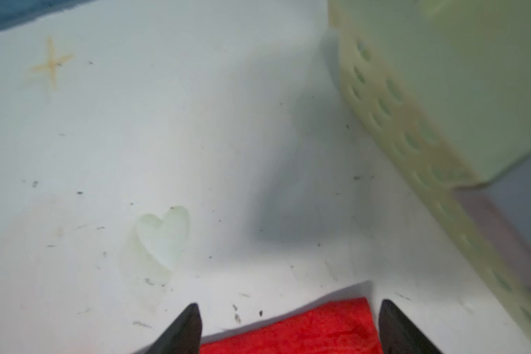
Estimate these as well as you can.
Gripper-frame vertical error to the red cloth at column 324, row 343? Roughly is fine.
Move 0.04 meters down.
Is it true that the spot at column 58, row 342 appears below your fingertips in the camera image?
Yes.
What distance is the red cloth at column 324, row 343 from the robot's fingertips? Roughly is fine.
Close to 0.04 meters.
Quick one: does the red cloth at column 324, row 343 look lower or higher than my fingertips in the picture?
The red cloth at column 324, row 343 is lower in the picture.
